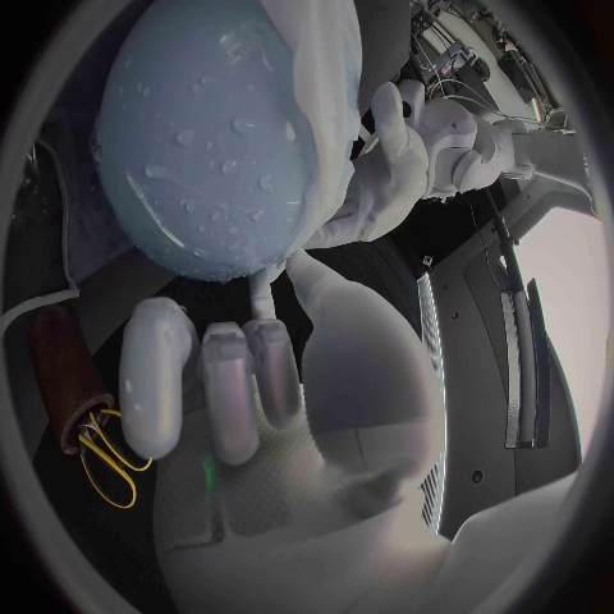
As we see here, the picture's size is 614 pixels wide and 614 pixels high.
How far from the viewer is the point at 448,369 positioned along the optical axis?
1.32 meters

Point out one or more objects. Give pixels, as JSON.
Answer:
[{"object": "wet balloon", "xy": [204, 142]}, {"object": "mask", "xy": [331, 91]}]

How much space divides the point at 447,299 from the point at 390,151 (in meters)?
2.54

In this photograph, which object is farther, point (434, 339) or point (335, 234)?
point (434, 339)

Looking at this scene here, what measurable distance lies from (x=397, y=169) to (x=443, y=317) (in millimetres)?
2361

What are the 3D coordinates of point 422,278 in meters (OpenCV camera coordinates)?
(2.090, -0.390, 2.525)

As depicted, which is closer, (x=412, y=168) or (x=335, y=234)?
(x=412, y=168)

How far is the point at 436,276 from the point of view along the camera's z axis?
7.364ft

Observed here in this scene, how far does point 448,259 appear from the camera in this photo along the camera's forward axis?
217.2 centimetres

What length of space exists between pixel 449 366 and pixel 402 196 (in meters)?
1.93

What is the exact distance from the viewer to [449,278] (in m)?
1.96

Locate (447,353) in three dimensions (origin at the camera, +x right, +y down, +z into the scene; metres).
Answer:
(1.566, 0.409, 1.435)

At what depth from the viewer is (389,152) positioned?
0.11 meters

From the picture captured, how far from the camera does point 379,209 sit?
16.0 cm

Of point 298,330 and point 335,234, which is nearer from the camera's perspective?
point 335,234

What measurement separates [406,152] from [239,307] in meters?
0.64

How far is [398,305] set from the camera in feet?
5.47

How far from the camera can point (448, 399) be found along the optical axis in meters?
1.15
